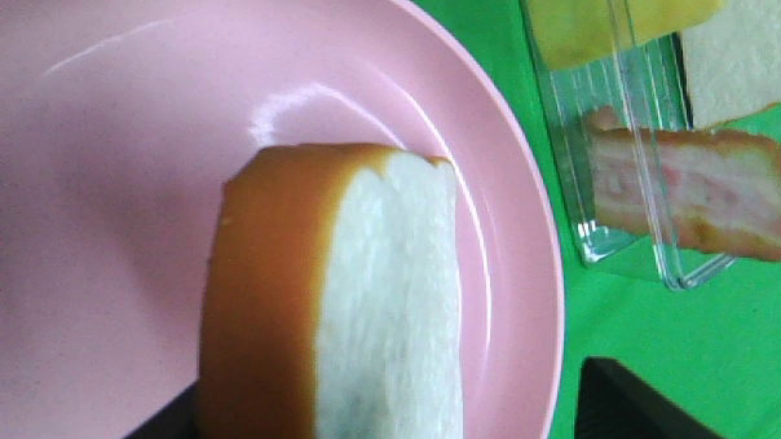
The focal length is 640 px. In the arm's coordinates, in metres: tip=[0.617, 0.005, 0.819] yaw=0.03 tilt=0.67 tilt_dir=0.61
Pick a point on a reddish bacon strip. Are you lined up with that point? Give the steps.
Reddish bacon strip: pixel (731, 189)
Going straight down, the gripper lands at: (249, 338)
Offset right in the image ≈ 0.134 m
Offset up in the image ≈ 0.048 m
Image right, in the arm's axes = (cos(yaw), sin(yaw)) = (cos(0.03), sin(0.03)) = (1.000, 0.030)
Image up, in the arm's axes = (-sin(yaw), cos(yaw)) = (-0.030, 1.000)
Move = offset right × image right + offset up × image up = 0.134 × (1.000, 0.030) + 0.048 × (-0.030, 1.000) = (0.133, 0.052) m
New position = tip + move = (0.617, 0.005) + (0.133, 0.052) = (0.750, 0.057) m
Length of the move = √(0.133² + 0.052²) = 0.143 m
Lined up (within 0.02 m)? 0.143 ≥ 0.02, so no
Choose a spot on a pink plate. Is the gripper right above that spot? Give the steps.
Pink plate: pixel (150, 69)
Going straight down, the gripper lands at: (249, 338)
Offset right in the image ≈ -0.029 m
Offset up in the image ≈ 0.074 m
Image right, in the arm's axes = (cos(yaw), sin(yaw)) = (cos(0.03), sin(0.03)) = (1.000, 0.030)
Image up, in the arm's axes = (-sin(yaw), cos(yaw)) = (-0.030, 1.000)
Move = offset right × image right + offset up × image up = -0.029 × (1.000, 0.030) + 0.074 × (-0.030, 1.000) = (-0.031, 0.073) m
New position = tip + move = (0.617, 0.005) + (-0.031, 0.073) = (0.586, 0.078) m
Length of the move = √((-0.031)² + 0.073²) = 0.079 m
Lined up (within 0.02 m)? 0.079 ≥ 0.02, so no
